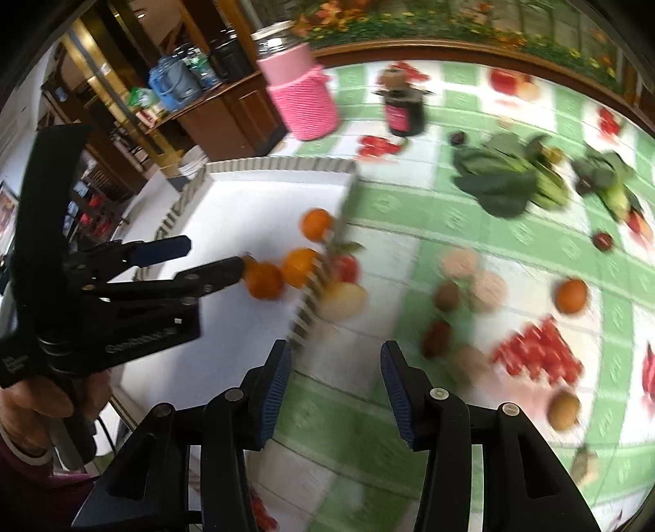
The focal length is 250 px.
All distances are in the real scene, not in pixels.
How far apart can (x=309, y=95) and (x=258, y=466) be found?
403 millimetres

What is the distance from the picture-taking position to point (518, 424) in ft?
0.181

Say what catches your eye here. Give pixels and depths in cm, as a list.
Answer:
- kiwi (446, 296): 16.5 cm
- pale fruit (346, 301): 20.3 cm

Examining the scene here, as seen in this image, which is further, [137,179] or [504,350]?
[137,179]

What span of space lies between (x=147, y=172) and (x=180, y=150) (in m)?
2.179

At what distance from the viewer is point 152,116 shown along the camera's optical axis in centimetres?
106.9

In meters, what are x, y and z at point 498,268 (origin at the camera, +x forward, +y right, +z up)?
(0.176, 0.135, 0.011)

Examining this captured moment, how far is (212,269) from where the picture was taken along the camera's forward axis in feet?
0.446

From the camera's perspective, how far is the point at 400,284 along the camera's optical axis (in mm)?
196

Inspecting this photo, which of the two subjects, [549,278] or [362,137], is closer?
[549,278]

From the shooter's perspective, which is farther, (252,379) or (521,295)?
(521,295)

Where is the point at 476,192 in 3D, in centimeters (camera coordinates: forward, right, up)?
(20.7, 13.9, 8.7)

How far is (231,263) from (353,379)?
0.117 meters

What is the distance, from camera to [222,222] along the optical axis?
0.905 ft

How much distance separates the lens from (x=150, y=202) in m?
2.156

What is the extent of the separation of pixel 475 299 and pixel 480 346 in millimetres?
35

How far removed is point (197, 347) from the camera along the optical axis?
0.213 metres

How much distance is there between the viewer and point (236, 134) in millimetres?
1134
